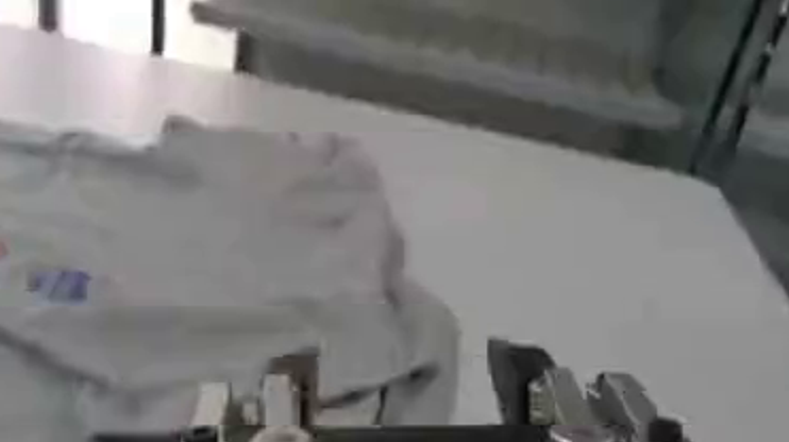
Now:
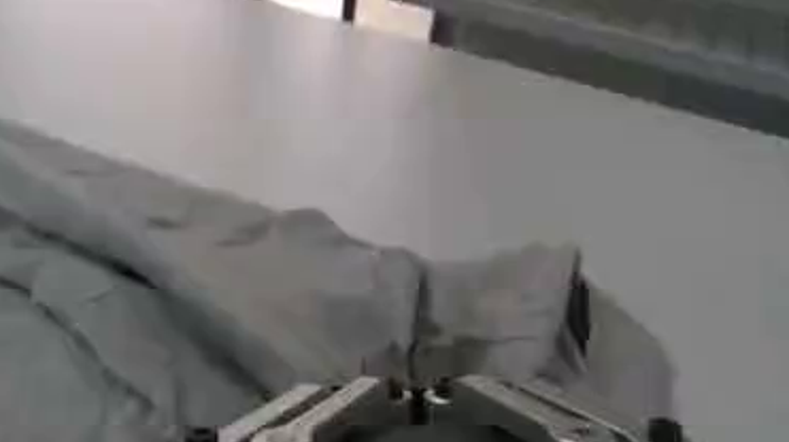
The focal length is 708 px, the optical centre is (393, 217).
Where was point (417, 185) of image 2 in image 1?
[248, 199]
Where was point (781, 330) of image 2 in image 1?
[511, 278]
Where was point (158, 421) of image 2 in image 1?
[88, 381]
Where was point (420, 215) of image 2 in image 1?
[253, 222]
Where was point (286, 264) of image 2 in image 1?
[156, 267]
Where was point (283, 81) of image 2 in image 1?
[120, 117]
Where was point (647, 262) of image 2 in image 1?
[422, 241]
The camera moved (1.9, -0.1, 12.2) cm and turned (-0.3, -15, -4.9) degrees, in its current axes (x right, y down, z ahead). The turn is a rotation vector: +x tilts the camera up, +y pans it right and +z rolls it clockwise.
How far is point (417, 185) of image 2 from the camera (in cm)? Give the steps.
Match in image 1: (248, 199)
Lens distortion: small
Without the rotation = (248, 199) rotated by (0.3, 15, 4.9) degrees = (437, 191)
Disparity in x = 437 − 417 = 20 px
Pixels from centre = 437 − 393 = 44 px
Depth = (focal length × move right − pixels from centre × move ahead) ÷ disparity = (708 × 1.9 − 44 × 12.2) ÷ 20 = (1345.2 − 536.8) ÷ 20 = 808.4 ÷ 20 = 40.4 cm
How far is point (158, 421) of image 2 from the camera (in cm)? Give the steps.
Match in image 1: (88, 381)
Lens distortion: small
Without the rotation = (88, 381) rotated by (0.3, 15, 4.9) degrees = (278, 348)
Disparity in x = 278 − 158 = 120 px
Pixels from centre = 278 − 393 = -115 px
Depth = (focal length × move right − pixels from centre × move ahead) ÷ disparity = (708 × 1.9 − (-115) × 12.2) ÷ 120 = (1345.2 − (-1403)) ÷ 120 = 2748.2 ÷ 120 = 22.9 cm
